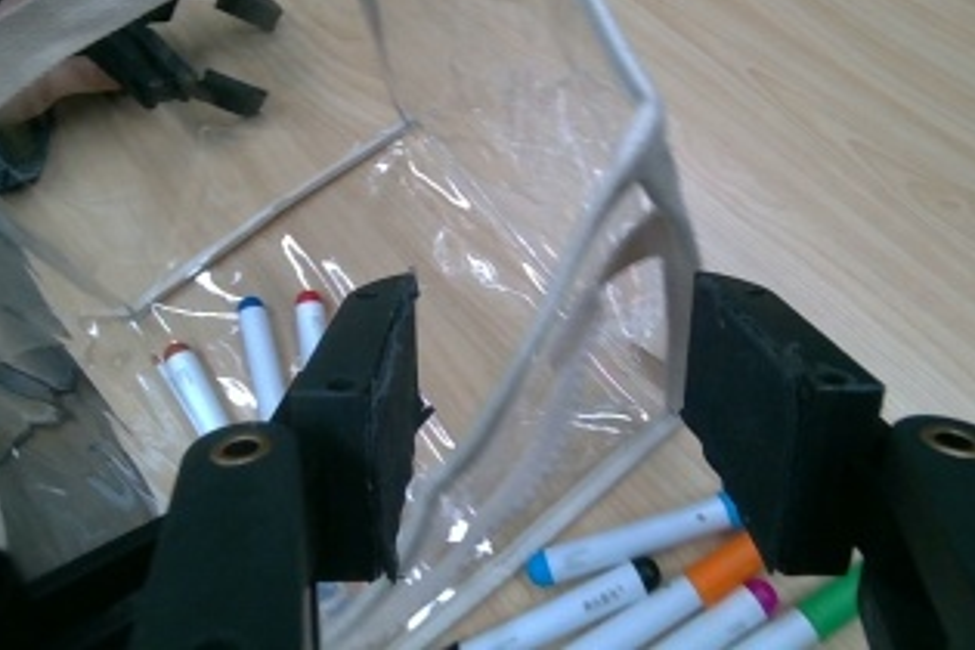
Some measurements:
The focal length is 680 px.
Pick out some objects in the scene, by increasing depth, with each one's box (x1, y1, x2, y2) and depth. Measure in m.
marker pen: [566, 532, 761, 650]; 0.278 m
marker pen: [452, 557, 659, 650]; 0.282 m
marker pen: [526, 492, 743, 585]; 0.287 m
marker pen: [164, 340, 229, 436]; 0.346 m
marker pen: [294, 291, 328, 368]; 0.356 m
marker pen: [238, 297, 285, 421]; 0.356 m

